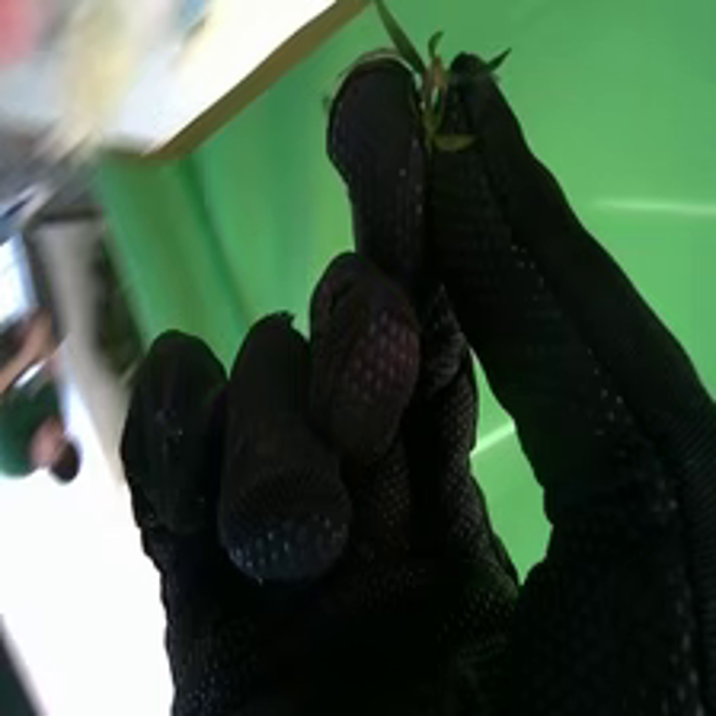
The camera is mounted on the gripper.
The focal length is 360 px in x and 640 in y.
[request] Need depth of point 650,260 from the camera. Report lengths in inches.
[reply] Around 18 inches.
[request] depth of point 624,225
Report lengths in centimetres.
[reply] Looks like 44 centimetres.
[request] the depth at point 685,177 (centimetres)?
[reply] Point 685,177 sits about 42 centimetres away.
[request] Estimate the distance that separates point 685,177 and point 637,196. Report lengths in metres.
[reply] About 0.05 metres apart.
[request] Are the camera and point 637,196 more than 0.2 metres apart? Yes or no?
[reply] Yes.
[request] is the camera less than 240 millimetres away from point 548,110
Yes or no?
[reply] No.
